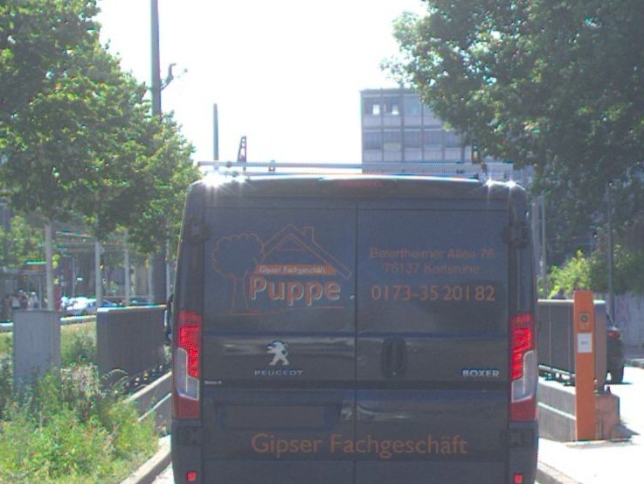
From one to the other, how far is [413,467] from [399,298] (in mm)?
889

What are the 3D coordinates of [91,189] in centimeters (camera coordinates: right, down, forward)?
(-334, -75, 4357)

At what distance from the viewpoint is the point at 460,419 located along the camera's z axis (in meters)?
15.8

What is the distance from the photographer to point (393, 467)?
1579cm

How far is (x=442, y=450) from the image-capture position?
15.8m

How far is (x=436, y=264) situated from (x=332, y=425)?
1.02 metres

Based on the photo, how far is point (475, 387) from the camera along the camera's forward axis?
51.9 ft

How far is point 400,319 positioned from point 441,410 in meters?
0.52

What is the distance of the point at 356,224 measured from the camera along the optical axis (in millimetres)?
15864

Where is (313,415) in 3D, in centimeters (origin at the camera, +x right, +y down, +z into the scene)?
(-5, 92, 1595)

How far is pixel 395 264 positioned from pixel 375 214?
284 mm

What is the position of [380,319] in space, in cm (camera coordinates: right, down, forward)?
(31, 41, 1581)

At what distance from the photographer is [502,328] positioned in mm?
15770

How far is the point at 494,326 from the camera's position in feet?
52.0

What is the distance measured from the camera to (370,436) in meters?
15.8

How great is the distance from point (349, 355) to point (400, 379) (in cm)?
32

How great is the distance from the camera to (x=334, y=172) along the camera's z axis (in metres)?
15.8
